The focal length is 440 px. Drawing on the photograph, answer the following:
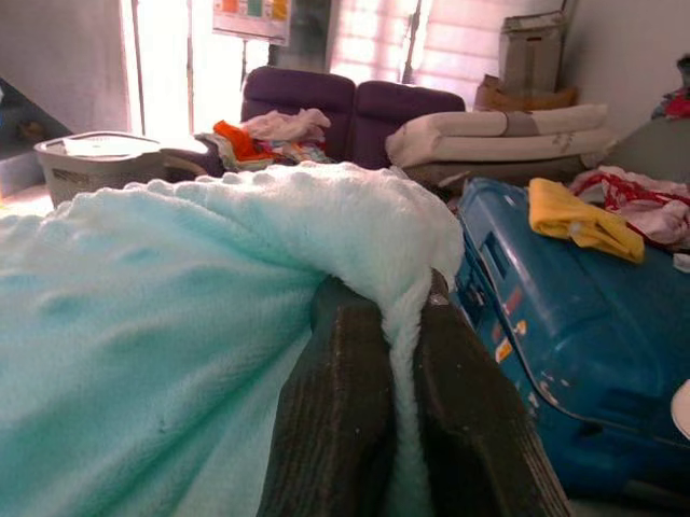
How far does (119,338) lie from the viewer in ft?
0.292

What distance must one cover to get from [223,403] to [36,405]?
3.3cm

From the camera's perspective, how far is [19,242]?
0.144m

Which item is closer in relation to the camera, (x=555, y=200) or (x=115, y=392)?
(x=115, y=392)

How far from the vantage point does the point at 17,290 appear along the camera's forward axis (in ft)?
0.379

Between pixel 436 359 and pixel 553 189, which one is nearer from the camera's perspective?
pixel 436 359

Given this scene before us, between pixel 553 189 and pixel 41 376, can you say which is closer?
pixel 41 376

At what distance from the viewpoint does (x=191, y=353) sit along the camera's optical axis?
0.089m

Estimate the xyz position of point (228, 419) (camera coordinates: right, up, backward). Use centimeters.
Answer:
(-2.2, -3.2, -8.3)

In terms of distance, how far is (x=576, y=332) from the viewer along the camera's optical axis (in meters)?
0.529

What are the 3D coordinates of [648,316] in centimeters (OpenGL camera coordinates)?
(39.7, -8.3, -57.1)

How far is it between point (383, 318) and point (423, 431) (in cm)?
1.9

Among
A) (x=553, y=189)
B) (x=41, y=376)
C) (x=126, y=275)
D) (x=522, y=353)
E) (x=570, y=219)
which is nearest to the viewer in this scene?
(x=41, y=376)

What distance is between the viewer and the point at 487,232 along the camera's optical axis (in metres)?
0.825

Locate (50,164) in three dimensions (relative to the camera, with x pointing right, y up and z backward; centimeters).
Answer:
(-96.9, 29.2, -144.6)

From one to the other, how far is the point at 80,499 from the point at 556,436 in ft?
1.888

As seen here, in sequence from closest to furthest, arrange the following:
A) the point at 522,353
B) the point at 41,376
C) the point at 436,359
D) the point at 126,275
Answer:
1. the point at 436,359
2. the point at 41,376
3. the point at 126,275
4. the point at 522,353

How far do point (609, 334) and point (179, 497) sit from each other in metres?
0.572

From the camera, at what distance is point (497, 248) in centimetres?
76.1

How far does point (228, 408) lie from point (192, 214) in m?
0.060

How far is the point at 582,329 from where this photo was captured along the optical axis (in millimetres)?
532

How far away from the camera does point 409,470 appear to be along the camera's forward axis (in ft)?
0.201

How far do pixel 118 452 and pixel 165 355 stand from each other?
0.062 feet
